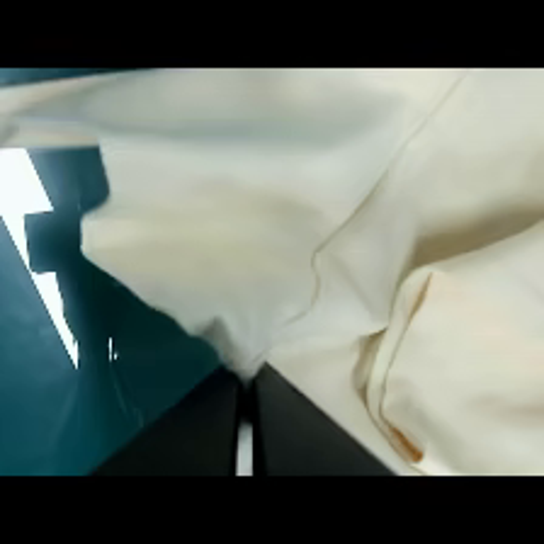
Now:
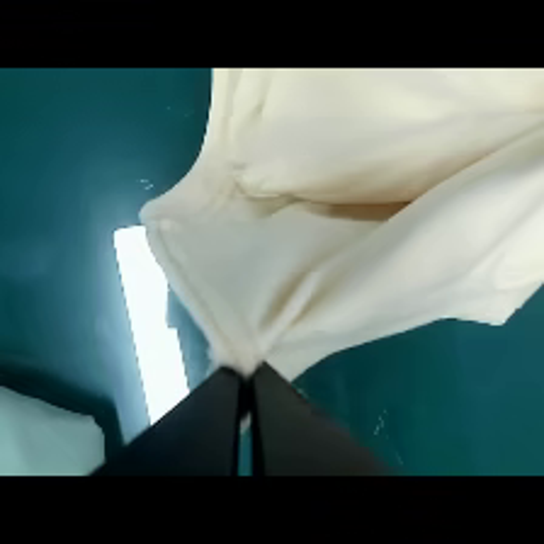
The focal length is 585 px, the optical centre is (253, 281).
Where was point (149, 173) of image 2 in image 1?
out of view
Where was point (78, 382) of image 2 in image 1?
out of view
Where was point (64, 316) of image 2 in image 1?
out of view
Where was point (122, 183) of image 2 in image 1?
out of view
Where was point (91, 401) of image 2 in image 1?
out of view
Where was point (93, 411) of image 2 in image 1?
out of view
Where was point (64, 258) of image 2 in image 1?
out of view
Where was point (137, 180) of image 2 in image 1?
out of view
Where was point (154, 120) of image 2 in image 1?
out of view
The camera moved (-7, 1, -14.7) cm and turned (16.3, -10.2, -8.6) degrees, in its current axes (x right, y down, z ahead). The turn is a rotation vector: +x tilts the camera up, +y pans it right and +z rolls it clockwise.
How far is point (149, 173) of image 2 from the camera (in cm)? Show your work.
In image 1: out of view, so can't triangulate
Depth ≈ 37.9 cm
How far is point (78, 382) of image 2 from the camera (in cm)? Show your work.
In image 1: out of view, so can't triangulate
Depth ≈ 38.2 cm
